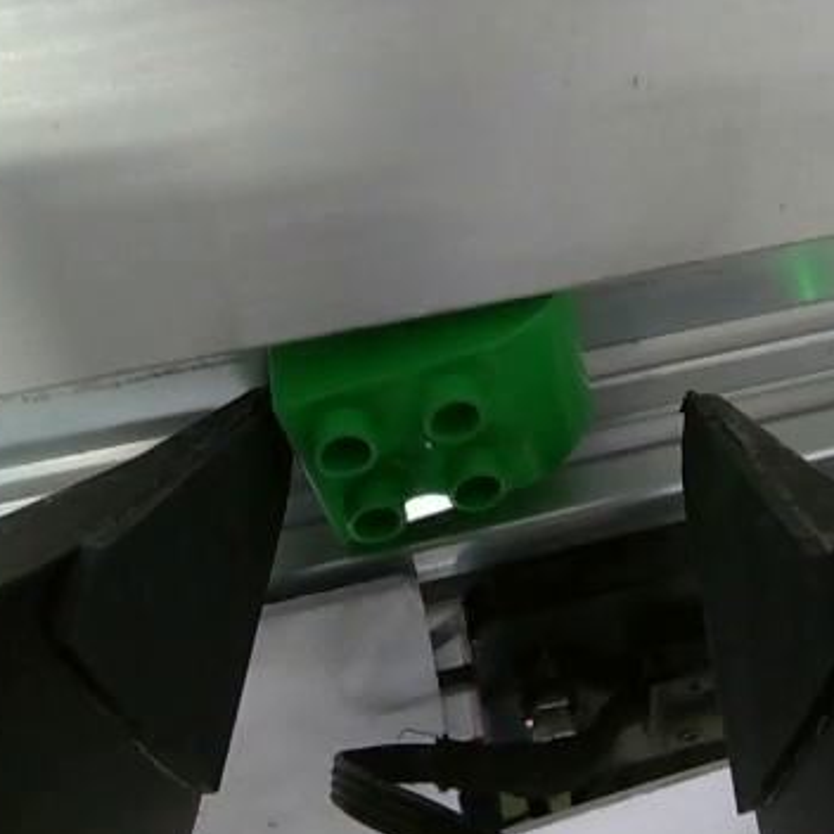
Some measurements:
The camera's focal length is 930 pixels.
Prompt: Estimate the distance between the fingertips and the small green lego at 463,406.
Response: Approx. 0.6 inches.

